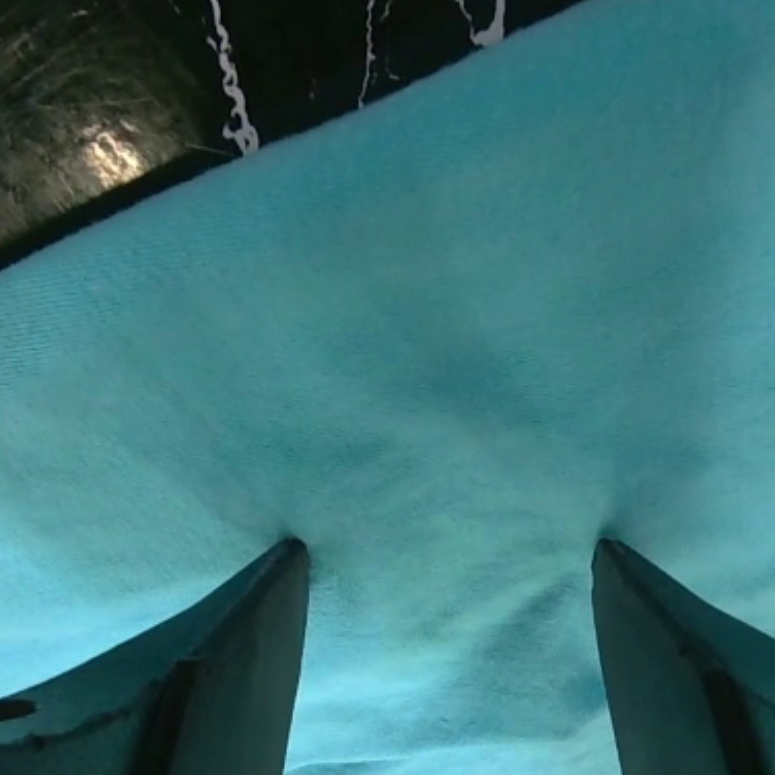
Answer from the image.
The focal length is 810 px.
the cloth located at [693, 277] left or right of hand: Right
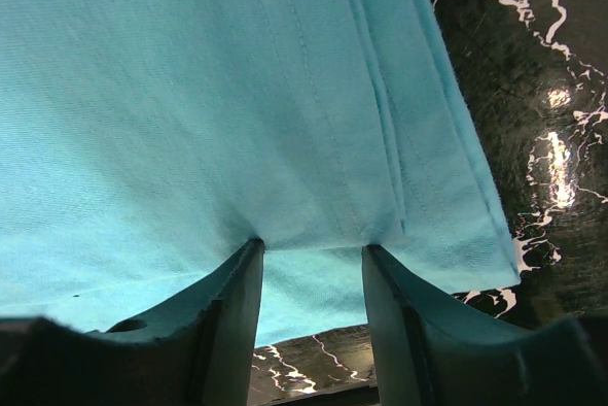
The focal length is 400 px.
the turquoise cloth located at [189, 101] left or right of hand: Left
